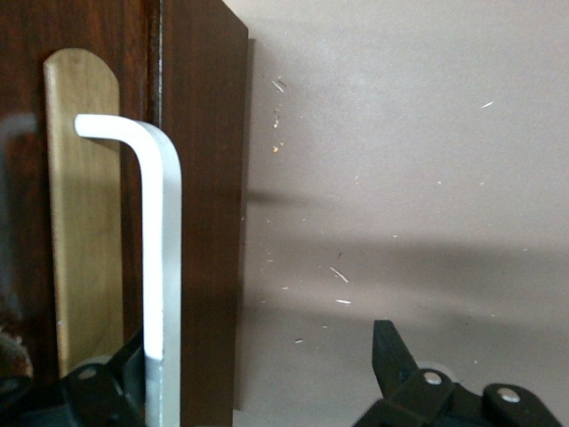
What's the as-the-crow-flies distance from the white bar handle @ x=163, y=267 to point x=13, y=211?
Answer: About 47 millimetres
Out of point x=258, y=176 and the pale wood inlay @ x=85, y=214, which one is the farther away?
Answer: Point x=258, y=176
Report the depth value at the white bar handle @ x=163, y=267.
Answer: About 113 millimetres
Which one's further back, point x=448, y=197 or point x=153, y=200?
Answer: Point x=448, y=197
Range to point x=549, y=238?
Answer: About 221 millimetres
